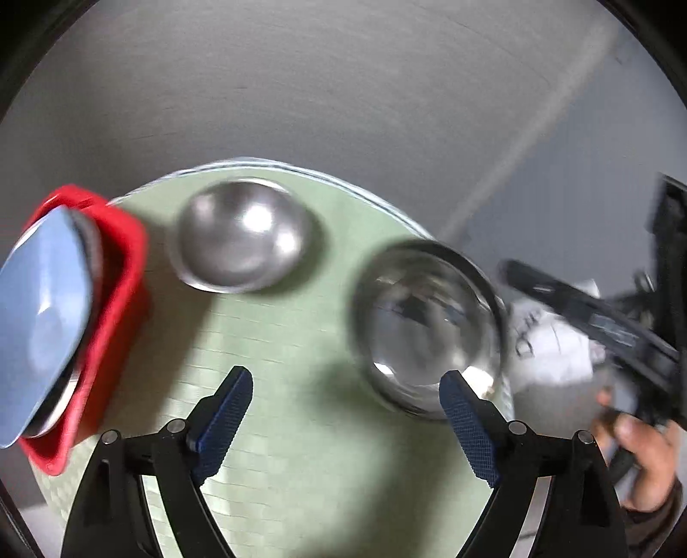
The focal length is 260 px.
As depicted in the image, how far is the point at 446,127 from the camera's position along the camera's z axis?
28.68 inches

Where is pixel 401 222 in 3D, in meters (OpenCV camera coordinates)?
(0.073, -0.090, 0.312)

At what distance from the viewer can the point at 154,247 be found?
0.780 feet

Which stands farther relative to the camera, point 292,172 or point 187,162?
point 187,162

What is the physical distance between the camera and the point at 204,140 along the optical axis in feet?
2.315

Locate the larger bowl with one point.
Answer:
[429, 326]

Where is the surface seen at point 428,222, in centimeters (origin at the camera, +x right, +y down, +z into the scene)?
(43.5, -36.8, 124.9)

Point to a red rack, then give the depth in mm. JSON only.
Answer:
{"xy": [115, 309], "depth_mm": 139}

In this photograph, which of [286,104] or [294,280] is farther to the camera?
[286,104]

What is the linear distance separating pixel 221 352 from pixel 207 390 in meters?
0.038

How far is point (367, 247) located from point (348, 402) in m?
0.162

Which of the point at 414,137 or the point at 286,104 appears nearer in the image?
the point at 286,104

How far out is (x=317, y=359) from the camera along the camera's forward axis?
0.239 meters

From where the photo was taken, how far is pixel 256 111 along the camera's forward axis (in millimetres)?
644

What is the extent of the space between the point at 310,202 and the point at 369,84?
0.595 metres

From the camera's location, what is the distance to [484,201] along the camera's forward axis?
1124 mm

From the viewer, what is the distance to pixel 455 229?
4.318 feet

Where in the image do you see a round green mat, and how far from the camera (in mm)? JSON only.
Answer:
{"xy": [300, 429], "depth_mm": 213}

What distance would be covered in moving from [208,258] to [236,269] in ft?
0.107

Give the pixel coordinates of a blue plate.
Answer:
(43,309)

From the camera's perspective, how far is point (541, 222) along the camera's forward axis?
2.634ft

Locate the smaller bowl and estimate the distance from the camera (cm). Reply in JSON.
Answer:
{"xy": [242, 238], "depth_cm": 25.9}
